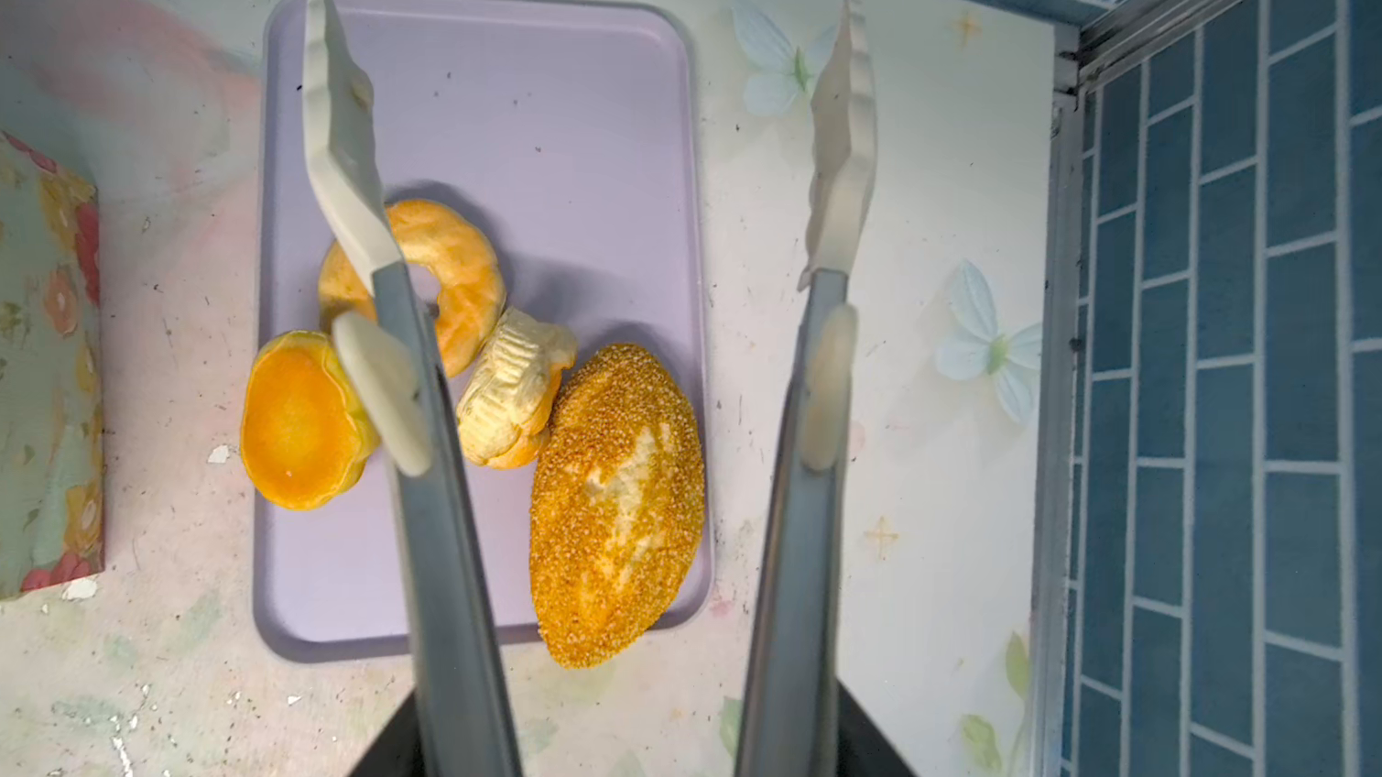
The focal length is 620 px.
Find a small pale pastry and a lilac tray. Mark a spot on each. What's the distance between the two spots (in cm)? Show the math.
Small pale pastry: pixel (517, 387), depth: about 30.8 cm
Lilac tray: pixel (531, 91), depth: about 41.3 cm
Gap across the image: about 18.0 cm
Depth gap = 41.3 - 30.8 = 10.5 cm
Straight-line distance = sqrt(gap across the image^2 + depth gap^2) = sqrt(18.0^2 + 10.5^2) = 20.8 cm
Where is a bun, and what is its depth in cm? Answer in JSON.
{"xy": [298, 423], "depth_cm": 32.0}
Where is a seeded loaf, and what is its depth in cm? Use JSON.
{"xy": [616, 501], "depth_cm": 32.9}
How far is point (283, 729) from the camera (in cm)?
35.0
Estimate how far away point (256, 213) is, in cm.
37.6
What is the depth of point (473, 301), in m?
0.363
